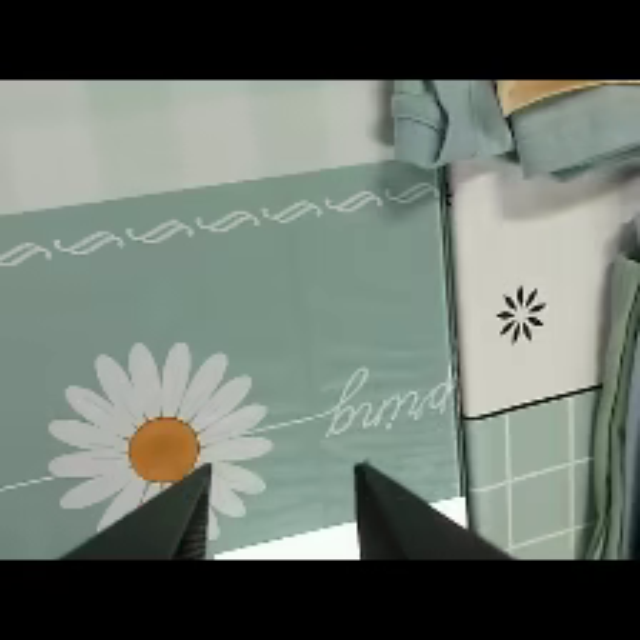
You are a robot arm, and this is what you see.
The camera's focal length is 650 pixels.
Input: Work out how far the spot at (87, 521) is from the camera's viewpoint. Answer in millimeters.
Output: 360
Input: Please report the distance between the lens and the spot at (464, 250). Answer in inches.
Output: 15.1
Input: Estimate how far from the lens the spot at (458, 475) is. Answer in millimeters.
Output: 419
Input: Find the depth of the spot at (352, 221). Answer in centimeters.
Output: 36.7
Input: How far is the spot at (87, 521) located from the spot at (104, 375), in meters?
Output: 0.082
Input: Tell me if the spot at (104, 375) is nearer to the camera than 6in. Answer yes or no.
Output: No
